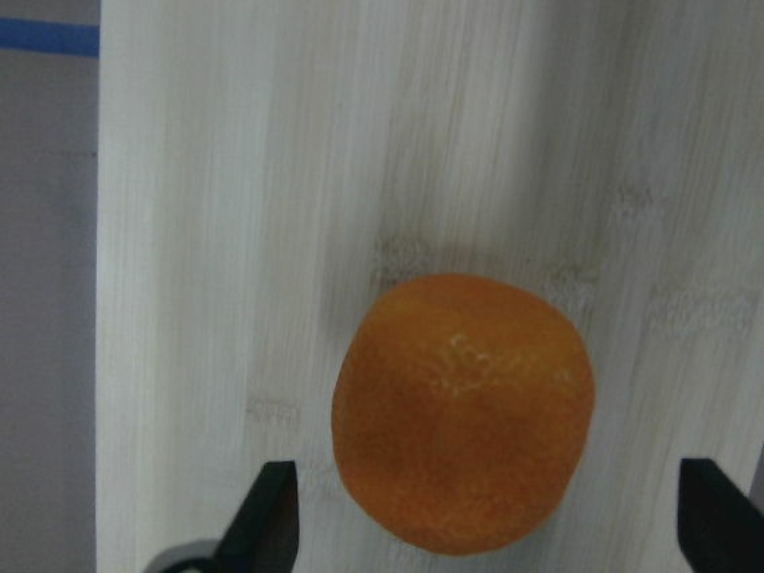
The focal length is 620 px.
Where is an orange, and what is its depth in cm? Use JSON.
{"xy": [464, 410], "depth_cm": 14.4}
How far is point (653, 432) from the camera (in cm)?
21.7
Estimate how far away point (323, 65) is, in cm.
18.2
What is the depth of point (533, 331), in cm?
15.6
